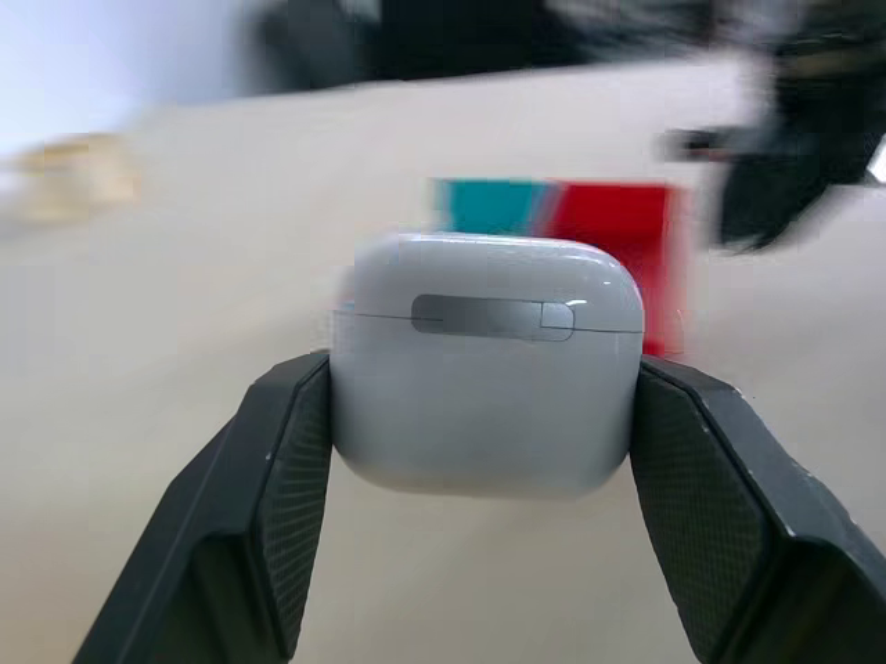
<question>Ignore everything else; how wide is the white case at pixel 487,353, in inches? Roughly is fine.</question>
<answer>2 in</answer>
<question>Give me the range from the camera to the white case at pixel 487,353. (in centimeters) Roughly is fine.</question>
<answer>9 cm</answer>
